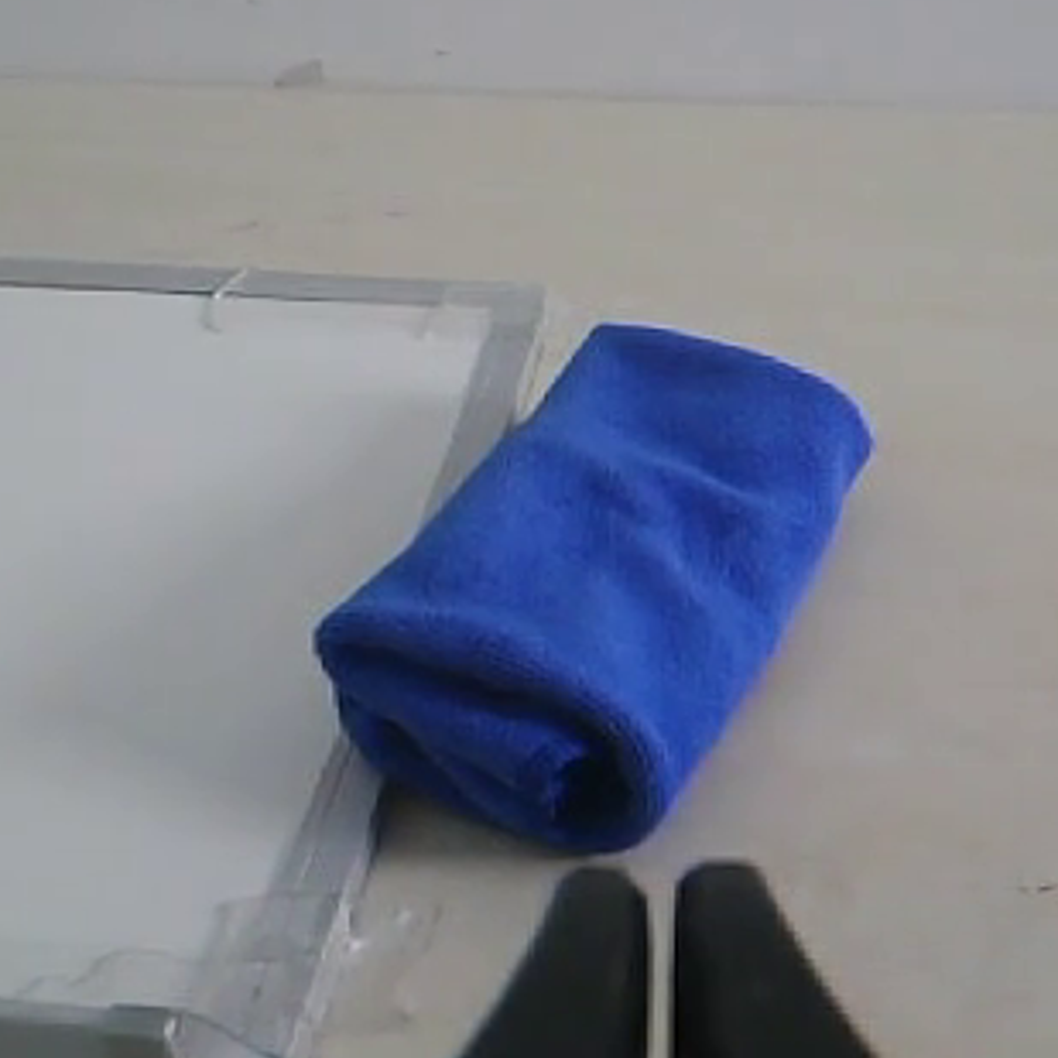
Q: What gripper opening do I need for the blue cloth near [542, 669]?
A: I'd put it at 8 cm.
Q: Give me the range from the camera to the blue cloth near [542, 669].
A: Somewhere near 32 cm.
